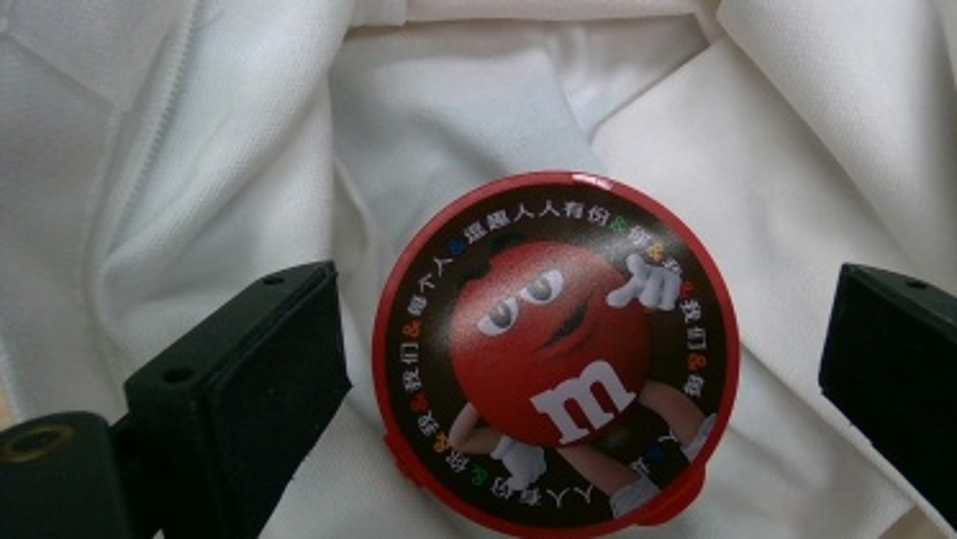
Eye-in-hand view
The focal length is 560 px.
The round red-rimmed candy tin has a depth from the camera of 95 millimetres.
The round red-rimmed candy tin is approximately 64 millimetres in width.
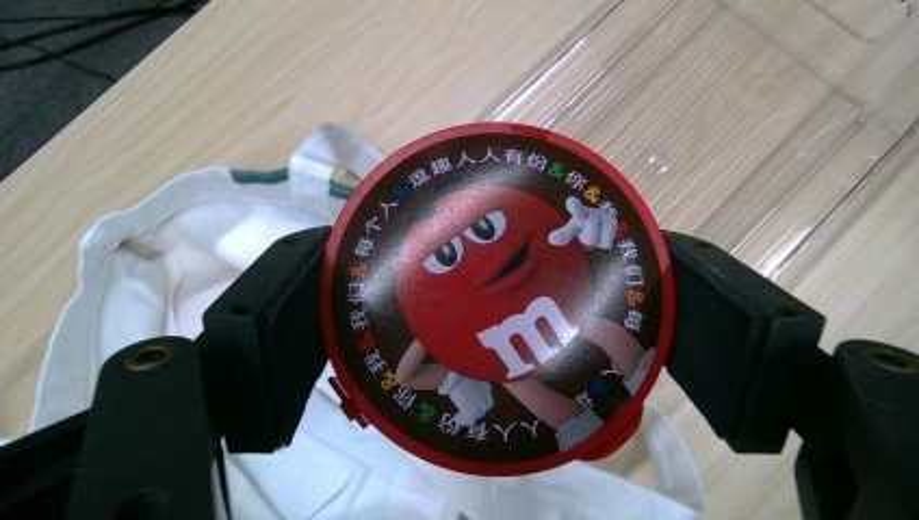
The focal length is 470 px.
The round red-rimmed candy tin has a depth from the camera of 87 millimetres.
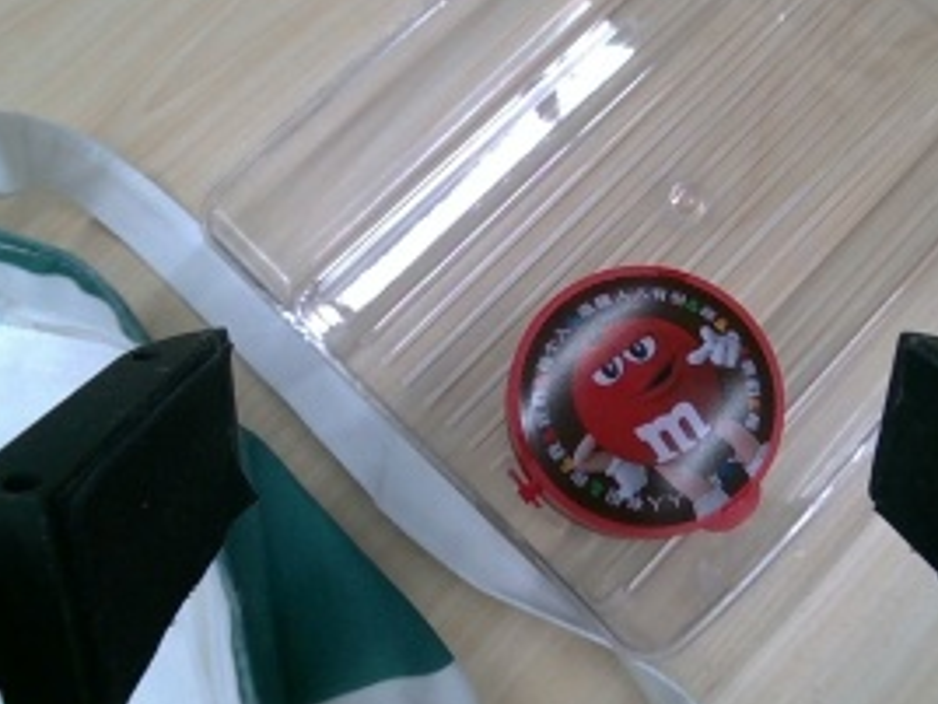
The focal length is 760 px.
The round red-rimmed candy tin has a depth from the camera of 176 millimetres.
